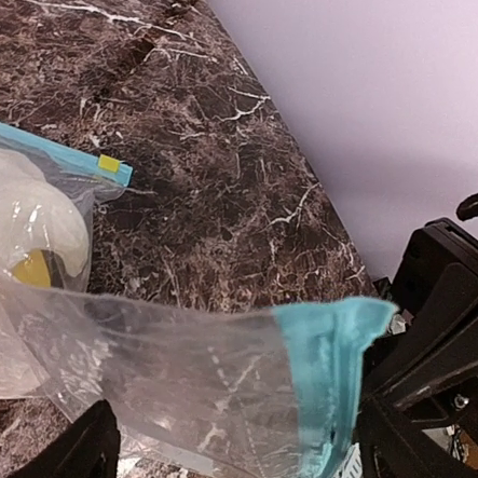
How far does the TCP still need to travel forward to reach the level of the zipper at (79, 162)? Looks like 0.165 metres.
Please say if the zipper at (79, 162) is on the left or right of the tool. Left.
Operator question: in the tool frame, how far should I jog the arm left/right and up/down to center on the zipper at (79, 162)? It's 0.105 metres left and 0.031 metres up.
